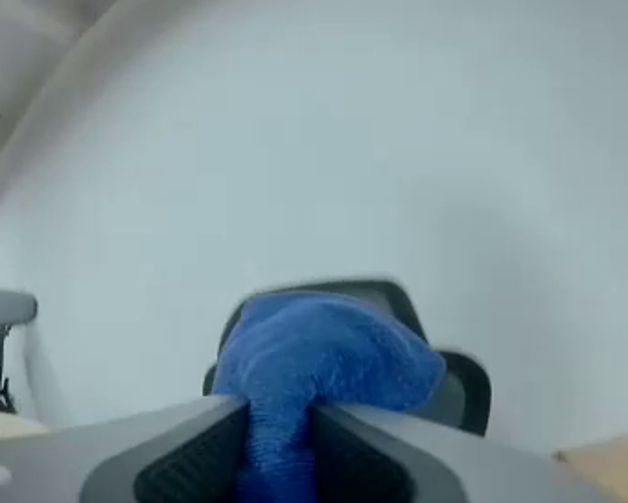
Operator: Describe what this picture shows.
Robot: A gripper holds a bunched-up blue cloth above a dark object with rounded corners, with a plain pale surface behind.
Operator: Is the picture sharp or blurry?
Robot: The picture is fairly soft and blurry overall.
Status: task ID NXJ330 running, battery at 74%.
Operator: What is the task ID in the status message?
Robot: NXJ330
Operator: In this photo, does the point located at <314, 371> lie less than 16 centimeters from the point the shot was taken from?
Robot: Yep.
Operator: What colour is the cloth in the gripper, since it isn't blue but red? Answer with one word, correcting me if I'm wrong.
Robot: Blue
